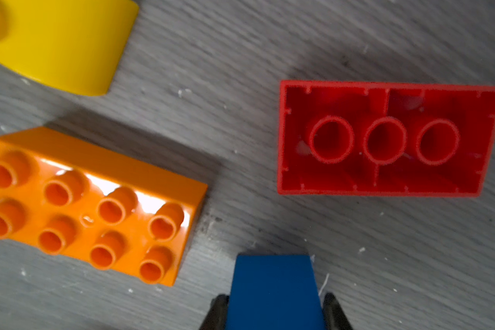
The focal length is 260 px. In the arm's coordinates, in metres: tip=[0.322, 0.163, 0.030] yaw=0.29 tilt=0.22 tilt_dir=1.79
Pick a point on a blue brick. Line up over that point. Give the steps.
Blue brick: at (273, 325)
Where the gripper would land: (279, 306)
Gap right in the image ≈ -0.002 m
Gap up in the image ≈ 0.006 m (as if seen from straight overhead; perspective puts the point's pixel below the landing spot)
Image right, in the arm's axes = (cos(yaw), sin(yaw)) = (cos(0.29), sin(0.29)) = (0.958, 0.286)
Image up, in the arm's axes = (-sin(yaw), cos(yaw)) = (-0.286, 0.958)
Move = gap right × image right + gap up × image up = -0.002 × (0.958, 0.286) + 0.006 × (-0.286, 0.958) = (-0.004, 0.005) m
Goal = tip + move = (0.322, 0.163) + (-0.004, 0.005) = (0.318, 0.168) m
Length of the move = √((-0.004)² + 0.005²) = 0.006 m
Lined up to begin with (within 0.02 m)? 0.006 < 0.02, so yes
